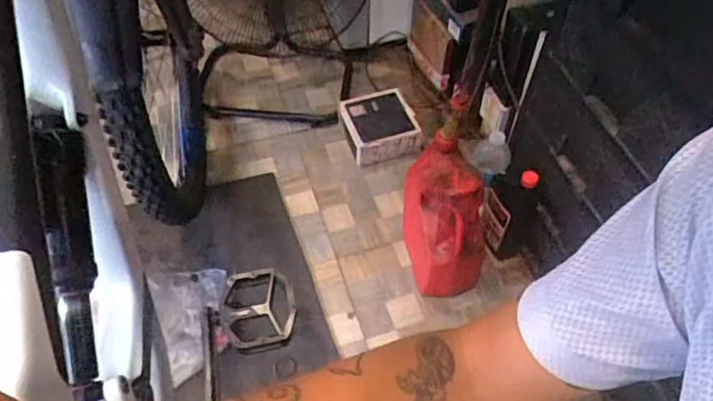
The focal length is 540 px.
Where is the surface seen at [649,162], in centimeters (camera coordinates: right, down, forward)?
(39.5, -5.2, 73.4)

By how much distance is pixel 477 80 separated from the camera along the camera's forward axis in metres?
1.296

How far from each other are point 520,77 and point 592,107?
1.318 ft

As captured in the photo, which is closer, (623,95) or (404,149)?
(623,95)

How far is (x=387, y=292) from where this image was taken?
3.897 ft

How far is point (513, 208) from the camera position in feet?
3.584

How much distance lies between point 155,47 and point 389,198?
0.624 metres

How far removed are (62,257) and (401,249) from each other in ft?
2.787

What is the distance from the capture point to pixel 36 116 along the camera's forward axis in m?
0.505

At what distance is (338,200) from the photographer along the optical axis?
1.334 meters

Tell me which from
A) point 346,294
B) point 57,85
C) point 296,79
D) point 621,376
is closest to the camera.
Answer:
point 621,376

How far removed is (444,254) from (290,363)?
38.0 centimetres

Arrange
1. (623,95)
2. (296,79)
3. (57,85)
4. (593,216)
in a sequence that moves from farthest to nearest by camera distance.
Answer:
1. (296,79)
2. (593,216)
3. (623,95)
4. (57,85)

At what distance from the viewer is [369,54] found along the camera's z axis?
1607 millimetres

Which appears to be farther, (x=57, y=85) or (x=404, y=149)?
(x=404, y=149)

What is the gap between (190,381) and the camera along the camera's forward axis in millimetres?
1046

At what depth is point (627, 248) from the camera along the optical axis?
0.309 m

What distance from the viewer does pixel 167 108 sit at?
1.212m

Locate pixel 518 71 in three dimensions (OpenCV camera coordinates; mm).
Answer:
(369, -294, 1239)

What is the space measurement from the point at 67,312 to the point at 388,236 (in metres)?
0.858

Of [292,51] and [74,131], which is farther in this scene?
[292,51]

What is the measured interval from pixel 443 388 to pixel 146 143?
62.6 centimetres

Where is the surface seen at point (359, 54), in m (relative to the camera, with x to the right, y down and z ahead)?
(0.007, -0.433, 1.611)
